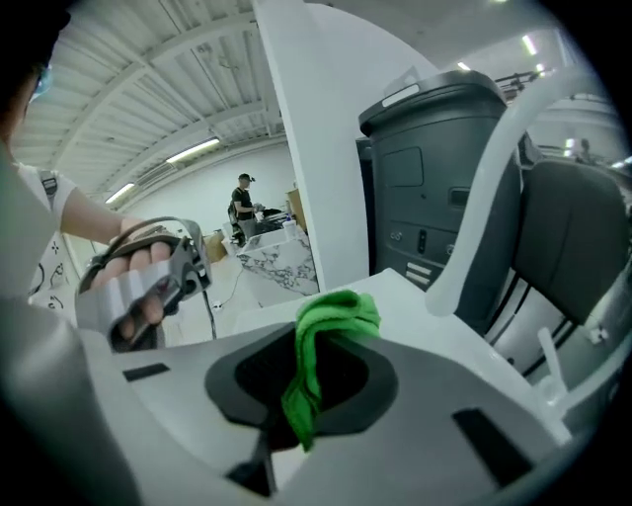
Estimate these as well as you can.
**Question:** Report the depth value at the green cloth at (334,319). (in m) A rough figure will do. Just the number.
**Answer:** 0.1

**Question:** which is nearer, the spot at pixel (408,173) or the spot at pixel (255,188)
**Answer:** spot at pixel (408,173)

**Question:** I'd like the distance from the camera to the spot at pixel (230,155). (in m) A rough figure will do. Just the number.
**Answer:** 2.8

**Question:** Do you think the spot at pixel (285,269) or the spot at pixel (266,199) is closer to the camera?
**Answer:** spot at pixel (285,269)

